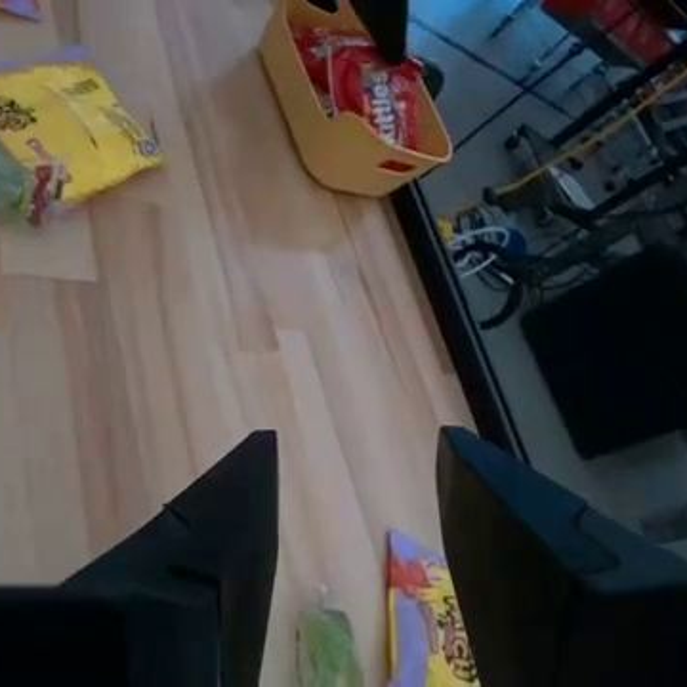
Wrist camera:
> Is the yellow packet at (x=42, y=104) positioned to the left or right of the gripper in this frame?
left
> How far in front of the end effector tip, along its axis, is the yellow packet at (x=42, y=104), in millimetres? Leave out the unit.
215
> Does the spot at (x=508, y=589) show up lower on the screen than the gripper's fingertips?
yes
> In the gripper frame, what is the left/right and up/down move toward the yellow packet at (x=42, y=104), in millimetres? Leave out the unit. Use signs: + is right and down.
-125, -60
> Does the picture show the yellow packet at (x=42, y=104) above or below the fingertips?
above
